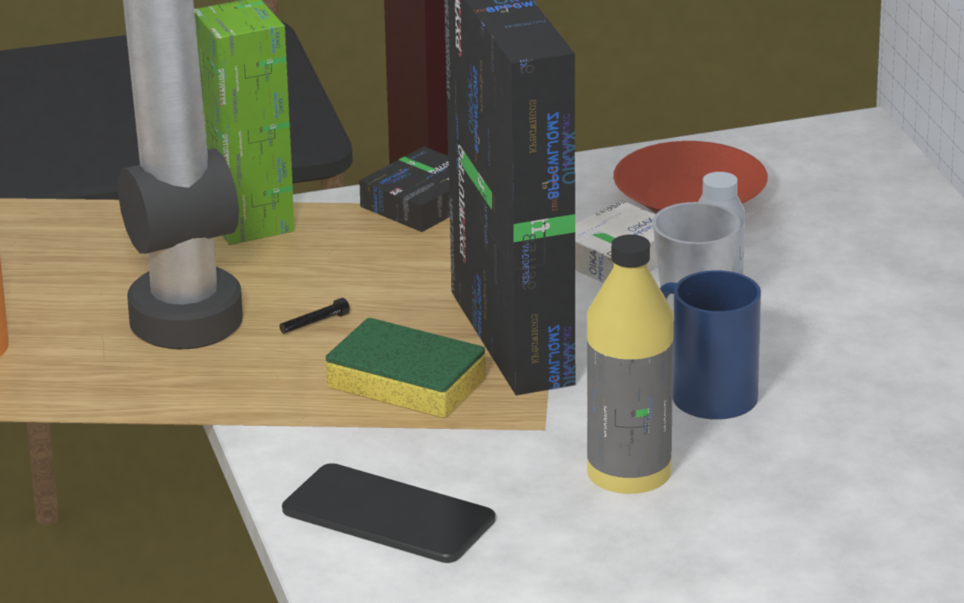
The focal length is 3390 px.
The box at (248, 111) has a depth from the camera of 300 cm.
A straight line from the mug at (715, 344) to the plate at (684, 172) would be 43 cm long.
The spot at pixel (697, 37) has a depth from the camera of 541 cm.
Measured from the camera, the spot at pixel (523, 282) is 277 cm away.
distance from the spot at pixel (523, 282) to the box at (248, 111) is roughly 37 cm
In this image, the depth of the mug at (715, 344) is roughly 275 cm.
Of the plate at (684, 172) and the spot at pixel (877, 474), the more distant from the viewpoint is the plate at (684, 172).
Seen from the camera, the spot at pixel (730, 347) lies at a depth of 275 cm.
